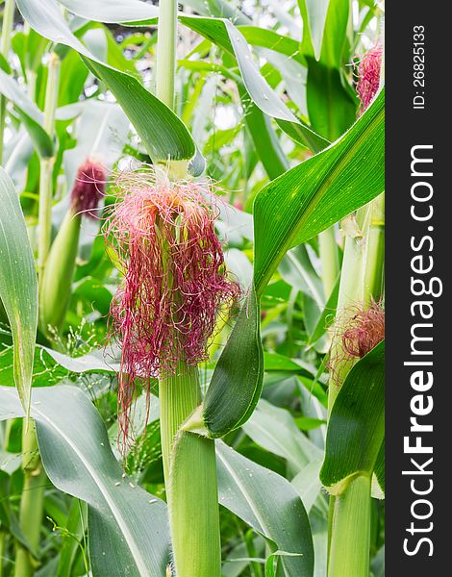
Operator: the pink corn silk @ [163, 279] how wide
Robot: 84 mm
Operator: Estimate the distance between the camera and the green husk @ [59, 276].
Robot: 1156 mm
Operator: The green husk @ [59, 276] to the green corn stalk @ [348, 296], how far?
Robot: 408 mm
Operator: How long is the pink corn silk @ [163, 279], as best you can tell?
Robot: 190 mm
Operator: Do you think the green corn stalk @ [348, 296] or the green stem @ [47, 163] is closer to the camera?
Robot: the green corn stalk
